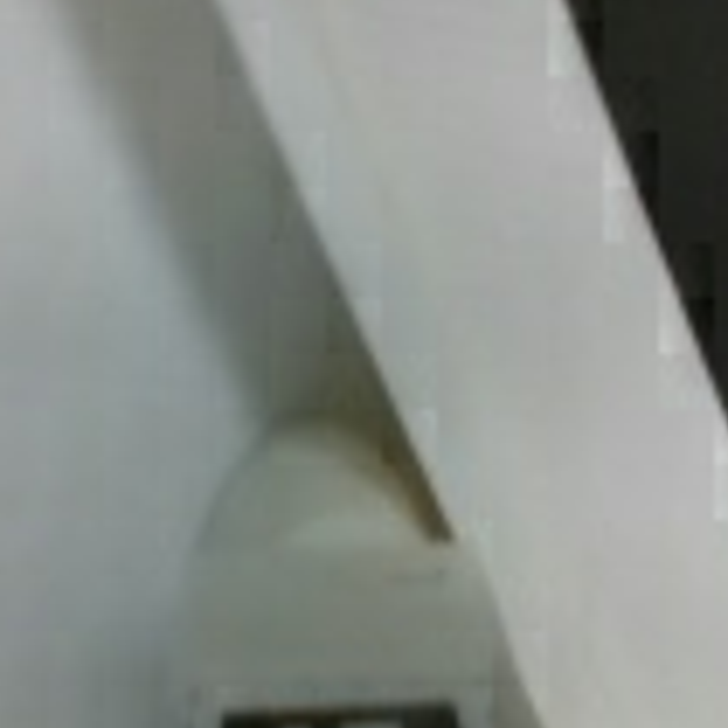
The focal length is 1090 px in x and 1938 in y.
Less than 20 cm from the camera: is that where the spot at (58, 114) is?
Yes.
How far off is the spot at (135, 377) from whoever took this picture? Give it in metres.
0.135 m.
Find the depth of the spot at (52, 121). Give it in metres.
0.131 m.
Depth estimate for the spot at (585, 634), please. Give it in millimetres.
119 mm.
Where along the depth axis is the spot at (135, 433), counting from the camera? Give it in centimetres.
13.6 cm.
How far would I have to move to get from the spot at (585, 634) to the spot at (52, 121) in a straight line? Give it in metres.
0.070 m.
